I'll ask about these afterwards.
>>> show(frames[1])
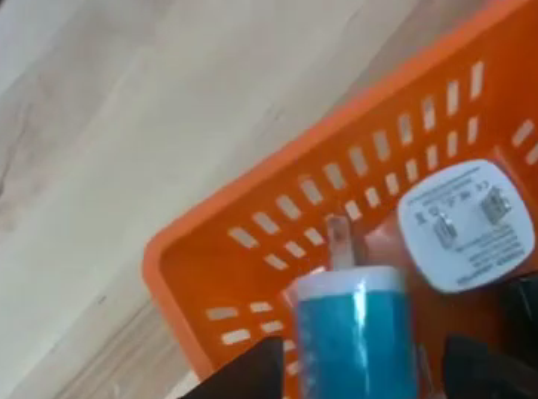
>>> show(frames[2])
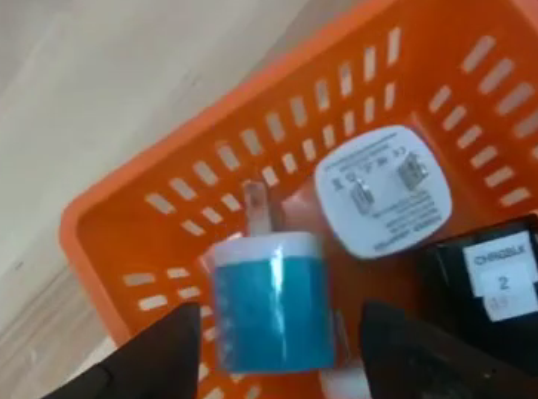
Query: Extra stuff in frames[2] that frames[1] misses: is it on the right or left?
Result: Right
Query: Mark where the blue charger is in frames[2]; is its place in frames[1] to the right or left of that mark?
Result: Right
